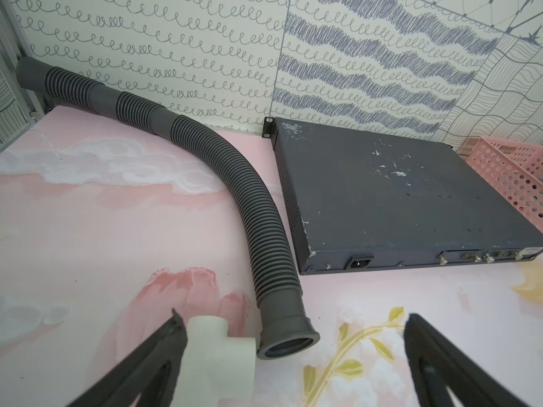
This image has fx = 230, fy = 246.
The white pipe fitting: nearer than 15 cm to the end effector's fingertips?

Yes

